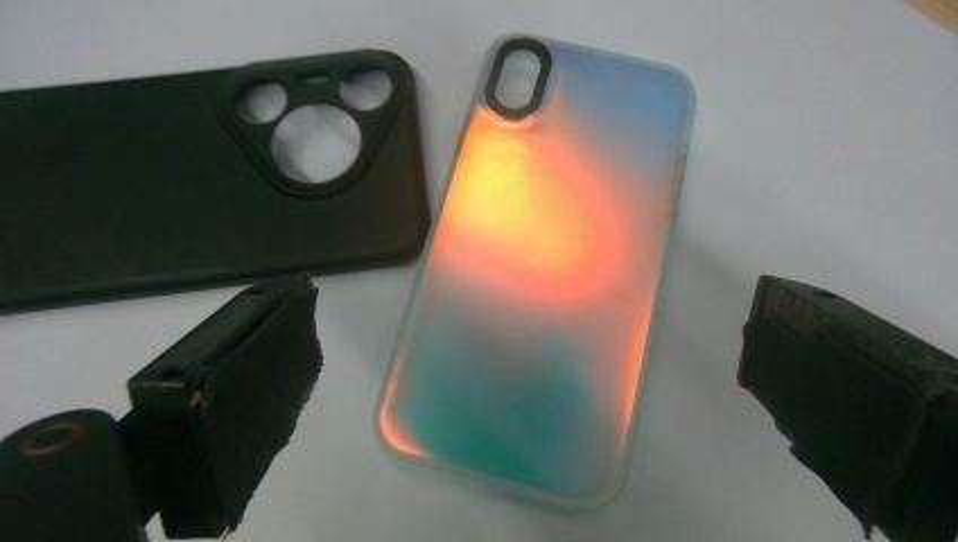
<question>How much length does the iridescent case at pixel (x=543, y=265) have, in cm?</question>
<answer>Around 15 centimetres long.</answer>
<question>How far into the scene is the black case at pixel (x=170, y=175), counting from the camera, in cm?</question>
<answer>I'd say 16 centimetres.</answer>
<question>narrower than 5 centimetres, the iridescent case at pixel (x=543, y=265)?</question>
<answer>no</answer>
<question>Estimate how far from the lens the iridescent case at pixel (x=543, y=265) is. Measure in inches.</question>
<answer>The iridescent case at pixel (x=543, y=265) sits about 6 inches away.</answer>
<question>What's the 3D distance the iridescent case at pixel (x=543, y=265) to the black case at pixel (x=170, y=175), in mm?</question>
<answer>Somewhere around 124 millimetres.</answer>
